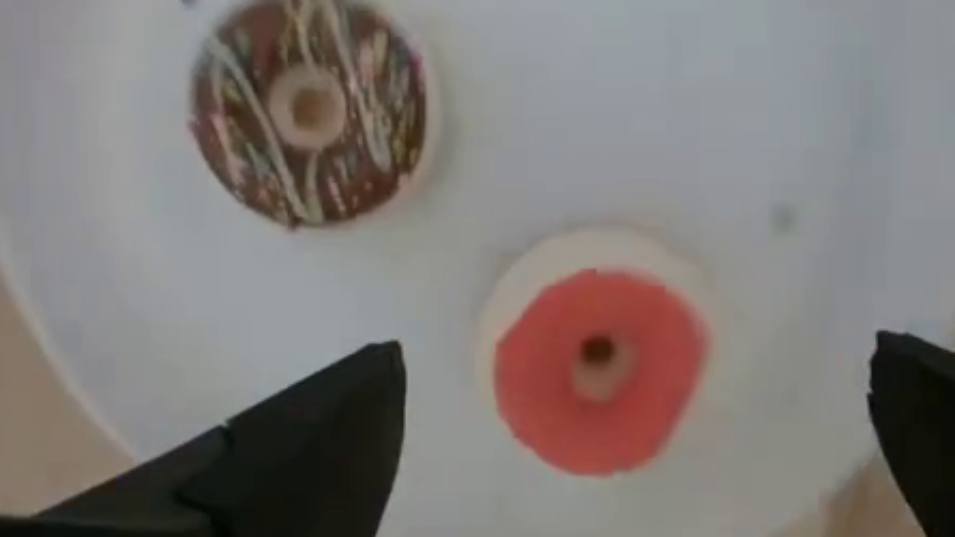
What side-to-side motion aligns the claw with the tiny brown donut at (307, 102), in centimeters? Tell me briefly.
Roughly 5.9 centimetres to the left.

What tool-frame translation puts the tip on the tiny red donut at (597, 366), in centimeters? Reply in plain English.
Approximately 0.5 centimetres to the left, 1.3 centimetres down and 1.8 centimetres forward.

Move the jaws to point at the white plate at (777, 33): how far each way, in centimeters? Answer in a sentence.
The offset is 3.2 centimetres to the right and 4.5 centimetres up.

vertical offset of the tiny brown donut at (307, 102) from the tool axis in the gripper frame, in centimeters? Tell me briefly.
Shift 3.4 centimetres up.

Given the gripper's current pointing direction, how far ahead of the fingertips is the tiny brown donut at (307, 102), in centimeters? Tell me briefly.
About 3.4 centimetres along the axis.

